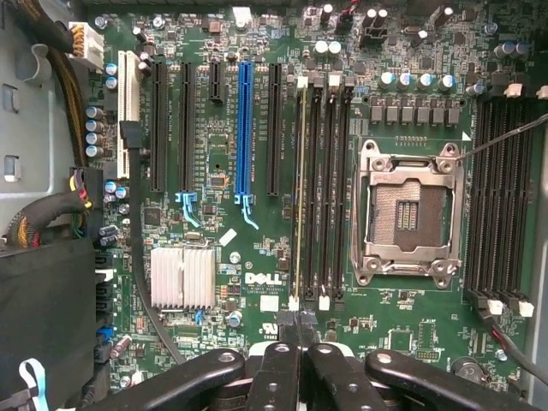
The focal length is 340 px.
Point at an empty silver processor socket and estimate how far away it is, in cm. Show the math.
Position in the image: (409, 214)
Edges: (405, 274), (409, 155)
Span in pixels = √((409 − 405)² + (274 − 155)²) = 119 px
True span ≈ 8.3 cm
Distance from the camera = focal length × true span ÷ span in pixels = 340 × 8.3 ÷ 119 = 23.7 cm
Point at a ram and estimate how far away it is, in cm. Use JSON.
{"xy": [297, 196], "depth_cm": 23.9}
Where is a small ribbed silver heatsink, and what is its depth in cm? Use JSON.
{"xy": [181, 277], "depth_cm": 24.0}
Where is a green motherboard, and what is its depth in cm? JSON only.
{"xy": [218, 128], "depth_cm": 24.1}
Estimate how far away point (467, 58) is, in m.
0.231
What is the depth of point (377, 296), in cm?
24.4
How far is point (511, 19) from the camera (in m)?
0.228
